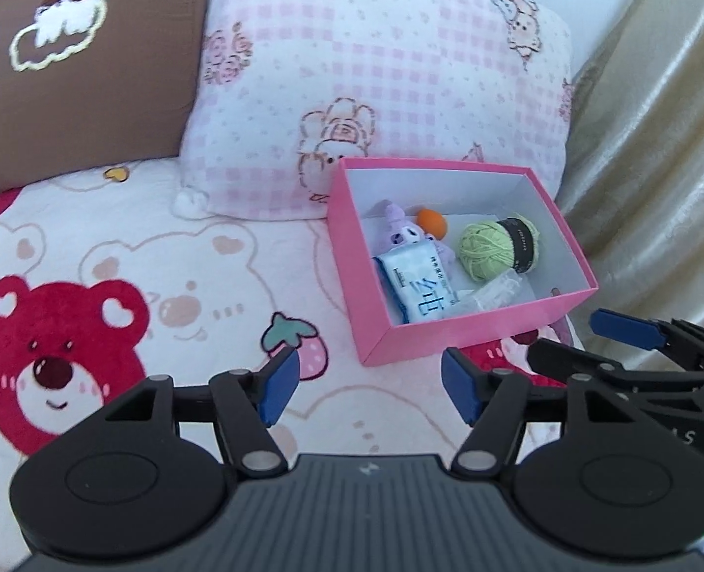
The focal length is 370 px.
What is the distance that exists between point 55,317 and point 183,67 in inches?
12.99

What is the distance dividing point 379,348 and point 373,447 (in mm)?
100

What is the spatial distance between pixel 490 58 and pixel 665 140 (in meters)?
0.45

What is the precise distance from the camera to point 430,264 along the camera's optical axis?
418 mm

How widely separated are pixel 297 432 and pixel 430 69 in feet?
1.50

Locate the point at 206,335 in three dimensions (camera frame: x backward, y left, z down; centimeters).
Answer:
(-35.9, 15.1, 5.3)

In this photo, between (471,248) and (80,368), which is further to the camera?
(471,248)

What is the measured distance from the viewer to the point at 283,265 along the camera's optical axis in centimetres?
42.2

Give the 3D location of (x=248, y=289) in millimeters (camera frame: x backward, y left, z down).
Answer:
(-397, 114, 4)

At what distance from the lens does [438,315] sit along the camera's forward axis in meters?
0.40

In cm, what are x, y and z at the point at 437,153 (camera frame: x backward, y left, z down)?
(-46.8, -11.6, -18.0)

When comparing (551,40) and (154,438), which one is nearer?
(154,438)

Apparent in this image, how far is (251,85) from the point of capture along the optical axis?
0.37 meters

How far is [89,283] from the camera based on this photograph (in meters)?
0.34

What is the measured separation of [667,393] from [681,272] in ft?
1.98

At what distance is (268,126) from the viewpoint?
39.0 cm

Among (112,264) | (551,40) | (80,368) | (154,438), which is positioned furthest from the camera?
(551,40)

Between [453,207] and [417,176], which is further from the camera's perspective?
[453,207]

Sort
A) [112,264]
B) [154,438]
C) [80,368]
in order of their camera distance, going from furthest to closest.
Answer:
[112,264], [80,368], [154,438]

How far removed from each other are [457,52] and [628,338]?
1.362ft

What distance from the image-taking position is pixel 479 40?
1.332ft

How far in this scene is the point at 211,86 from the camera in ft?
1.23

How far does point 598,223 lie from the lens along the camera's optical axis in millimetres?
699
